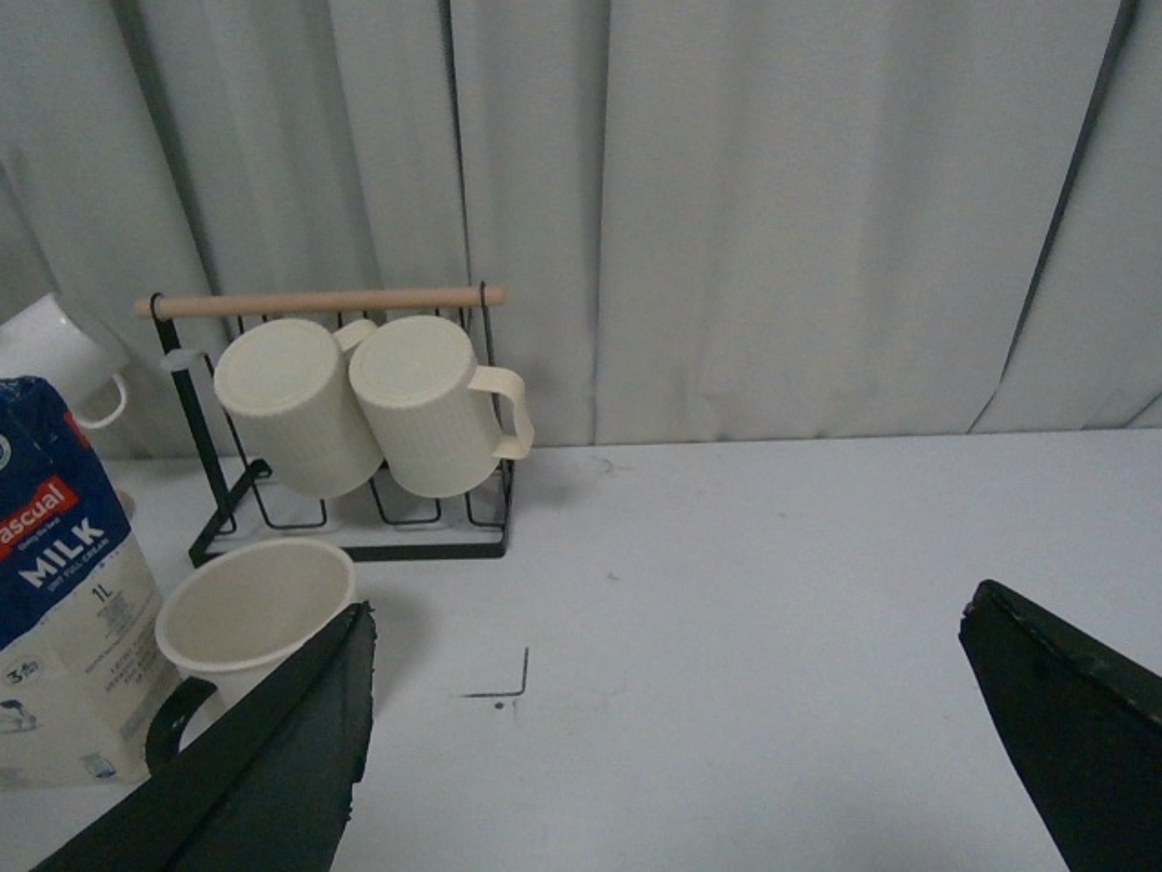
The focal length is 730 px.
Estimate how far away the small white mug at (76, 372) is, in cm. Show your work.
Actual size ≈ 9.5 cm
Opposite edges: (10, 322), (124, 409)
Size in the image = √((124 − 10)² + (409 − 322)²) = 143 px
Depth = focal length × actual size / size in the image = 730 × 9.5 / 143 = 48.5 cm
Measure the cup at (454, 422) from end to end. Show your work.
Actual size ≈ 11.2 cm
Opposite edges: (406, 319), (482, 480)
Size in the image = √((482 − 406)² + (480 − 319)²) = 178 px
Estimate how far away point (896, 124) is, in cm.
47.9
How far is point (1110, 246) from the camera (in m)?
0.52
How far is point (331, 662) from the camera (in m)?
0.08
